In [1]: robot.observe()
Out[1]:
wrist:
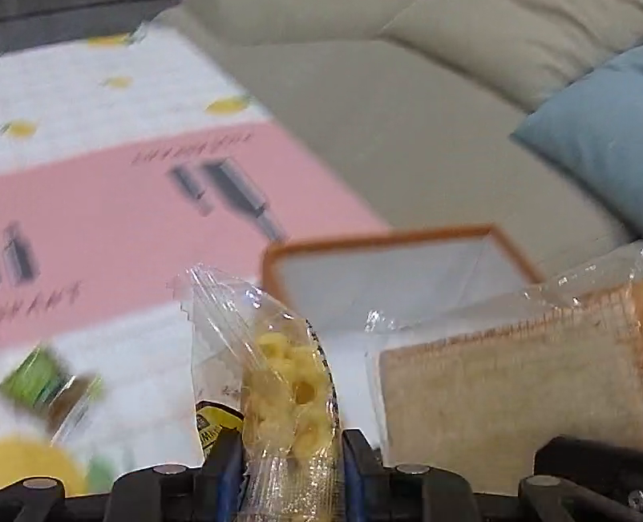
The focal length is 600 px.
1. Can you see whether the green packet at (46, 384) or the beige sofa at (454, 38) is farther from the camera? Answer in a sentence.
I think the beige sofa.
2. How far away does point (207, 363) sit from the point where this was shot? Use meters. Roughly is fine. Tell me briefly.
0.15 metres.
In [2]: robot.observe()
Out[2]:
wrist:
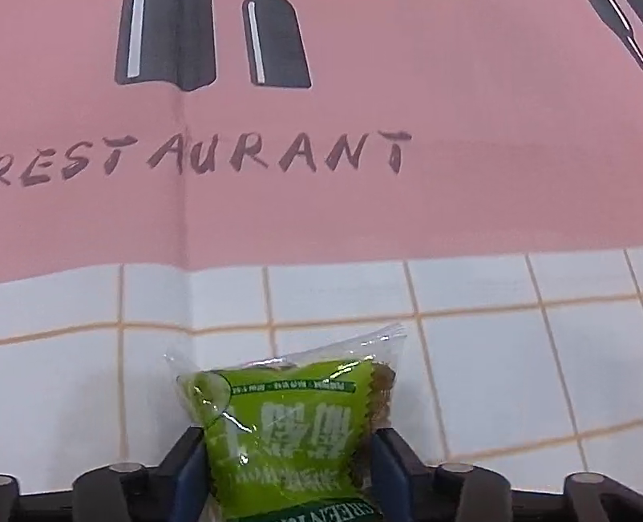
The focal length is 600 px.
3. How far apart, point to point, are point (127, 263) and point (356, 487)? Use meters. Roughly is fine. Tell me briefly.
Close to 0.10 metres.
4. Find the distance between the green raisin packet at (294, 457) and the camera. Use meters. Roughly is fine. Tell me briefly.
Around 0.14 metres.
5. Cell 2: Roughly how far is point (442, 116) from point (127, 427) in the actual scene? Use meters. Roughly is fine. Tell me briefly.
Estimated: 0.18 metres.
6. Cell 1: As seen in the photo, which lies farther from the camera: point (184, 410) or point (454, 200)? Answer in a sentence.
Point (454, 200) is further away.
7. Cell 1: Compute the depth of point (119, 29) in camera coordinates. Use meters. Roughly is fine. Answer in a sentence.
The camera is 2.25 metres from point (119, 29).
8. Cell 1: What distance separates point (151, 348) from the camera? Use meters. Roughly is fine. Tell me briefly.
Roughly 0.50 metres from the viewpoint.
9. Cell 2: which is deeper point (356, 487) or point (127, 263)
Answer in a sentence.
I think point (127, 263).
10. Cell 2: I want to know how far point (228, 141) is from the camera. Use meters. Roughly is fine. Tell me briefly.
Somewhere near 0.22 metres.
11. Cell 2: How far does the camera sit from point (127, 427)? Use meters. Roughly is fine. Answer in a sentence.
That's 0.16 metres.
